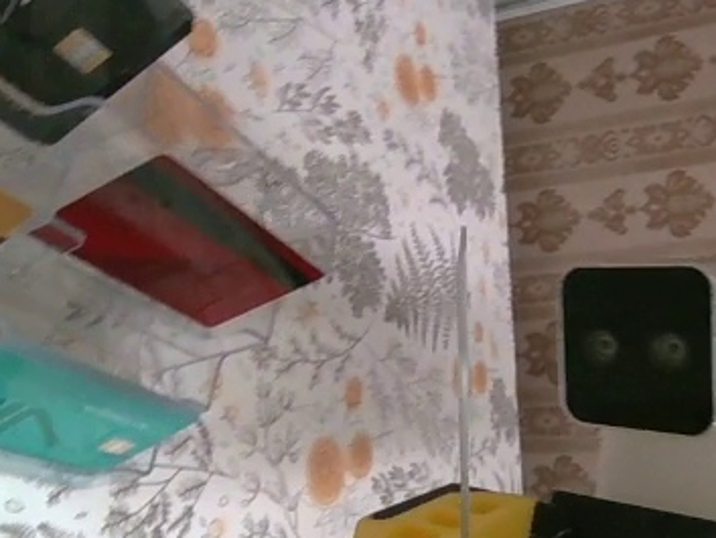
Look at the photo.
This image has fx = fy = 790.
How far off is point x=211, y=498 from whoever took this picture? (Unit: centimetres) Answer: 37
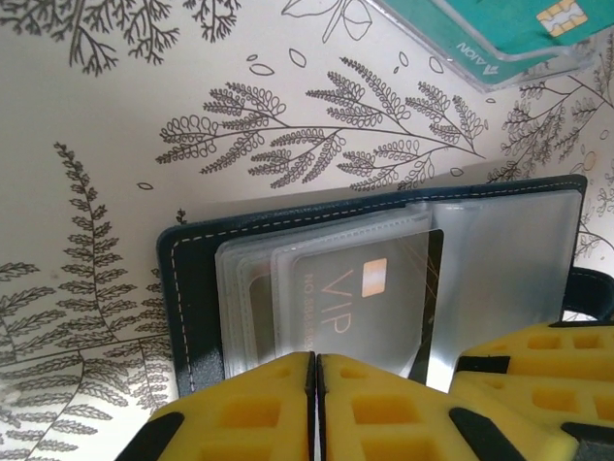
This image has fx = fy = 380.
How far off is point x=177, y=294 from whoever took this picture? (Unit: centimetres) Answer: 9
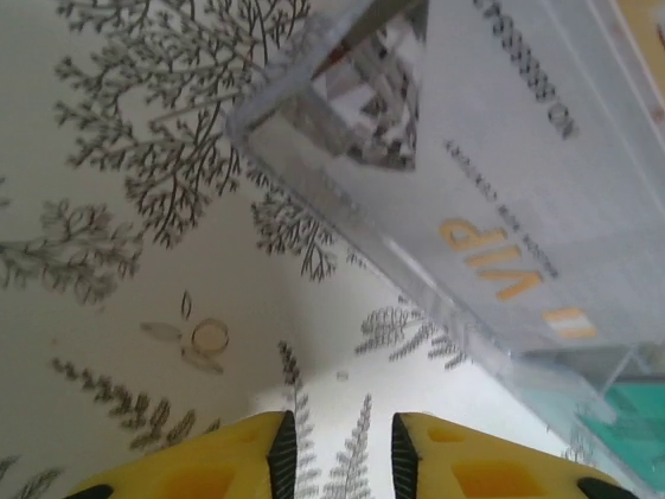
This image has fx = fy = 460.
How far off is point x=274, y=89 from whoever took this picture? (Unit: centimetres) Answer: 9
